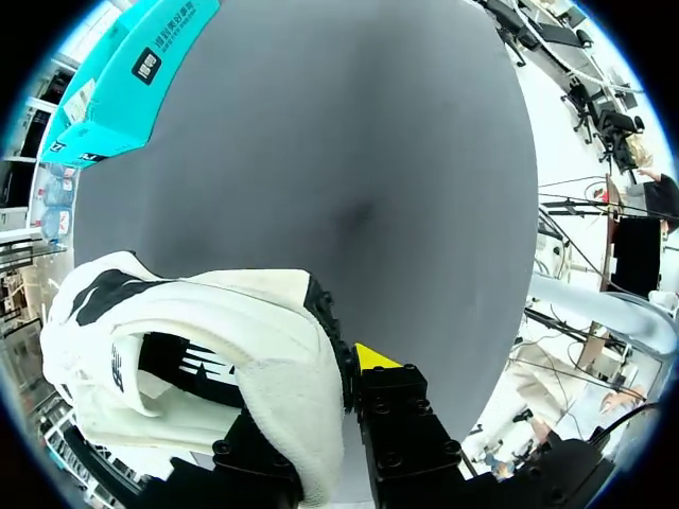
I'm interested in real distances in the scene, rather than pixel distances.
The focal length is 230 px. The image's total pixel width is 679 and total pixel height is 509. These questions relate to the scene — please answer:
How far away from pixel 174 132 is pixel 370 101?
294 millimetres

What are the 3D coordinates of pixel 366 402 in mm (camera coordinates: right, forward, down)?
(11, 71, 53)

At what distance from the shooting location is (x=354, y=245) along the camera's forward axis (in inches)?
10.53

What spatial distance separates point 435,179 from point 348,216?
0.128 meters

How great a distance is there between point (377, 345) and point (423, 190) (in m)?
0.214

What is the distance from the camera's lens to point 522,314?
0.978 feet

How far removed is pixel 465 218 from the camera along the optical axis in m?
0.270

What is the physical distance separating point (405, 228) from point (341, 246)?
0.275ft

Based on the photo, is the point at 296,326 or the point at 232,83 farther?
the point at 232,83

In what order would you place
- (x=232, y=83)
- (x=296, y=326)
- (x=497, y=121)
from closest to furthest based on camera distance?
(x=296, y=326), (x=232, y=83), (x=497, y=121)

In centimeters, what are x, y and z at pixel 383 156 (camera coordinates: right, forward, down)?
(5.7, 25.4, -12.9)

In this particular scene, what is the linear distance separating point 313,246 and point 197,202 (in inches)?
6.68

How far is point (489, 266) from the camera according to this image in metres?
0.281

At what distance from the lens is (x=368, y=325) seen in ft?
0.926

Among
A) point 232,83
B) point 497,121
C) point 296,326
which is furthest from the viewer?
point 497,121

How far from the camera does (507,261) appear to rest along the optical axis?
282 millimetres

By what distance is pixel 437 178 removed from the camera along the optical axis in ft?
0.856

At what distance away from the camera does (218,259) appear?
26.1 centimetres

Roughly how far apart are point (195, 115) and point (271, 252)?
247 mm

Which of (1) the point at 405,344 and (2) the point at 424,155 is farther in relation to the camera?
(1) the point at 405,344

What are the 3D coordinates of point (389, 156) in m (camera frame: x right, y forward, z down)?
(0.066, 0.255, -0.130)

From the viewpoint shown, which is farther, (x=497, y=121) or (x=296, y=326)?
(x=497, y=121)

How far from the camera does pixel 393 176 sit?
10.17 inches
